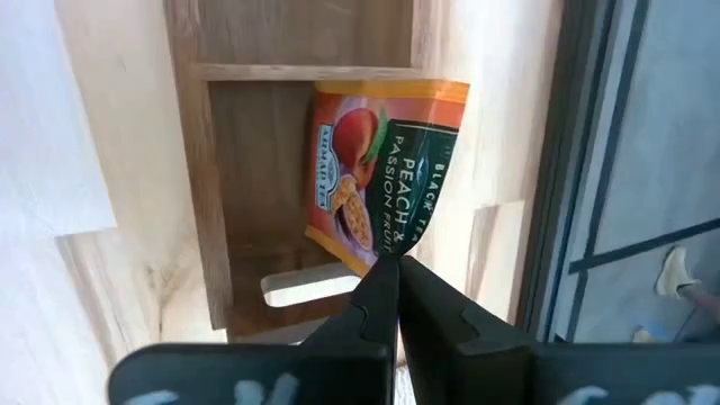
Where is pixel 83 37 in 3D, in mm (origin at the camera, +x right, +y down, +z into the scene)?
(-94, -56, 122)

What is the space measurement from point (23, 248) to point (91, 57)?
0.075m

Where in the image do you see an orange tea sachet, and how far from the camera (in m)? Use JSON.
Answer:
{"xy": [376, 169], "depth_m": 0.109}

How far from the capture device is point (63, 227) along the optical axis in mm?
137

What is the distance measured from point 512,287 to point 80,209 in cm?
25.2

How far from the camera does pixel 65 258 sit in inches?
5.53

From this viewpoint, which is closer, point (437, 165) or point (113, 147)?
point (437, 165)

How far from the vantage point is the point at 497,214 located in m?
0.228

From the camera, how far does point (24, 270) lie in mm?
136

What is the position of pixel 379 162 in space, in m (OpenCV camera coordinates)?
(0.005, -0.012, 0.107)

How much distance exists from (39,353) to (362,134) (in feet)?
0.523

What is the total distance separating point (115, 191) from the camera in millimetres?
140

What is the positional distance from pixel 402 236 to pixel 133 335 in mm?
136

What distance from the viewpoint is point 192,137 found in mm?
102

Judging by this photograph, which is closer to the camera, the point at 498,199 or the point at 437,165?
the point at 437,165

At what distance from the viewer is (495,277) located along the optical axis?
0.808ft

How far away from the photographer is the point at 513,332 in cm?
6.3

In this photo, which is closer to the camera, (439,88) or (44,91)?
(439,88)
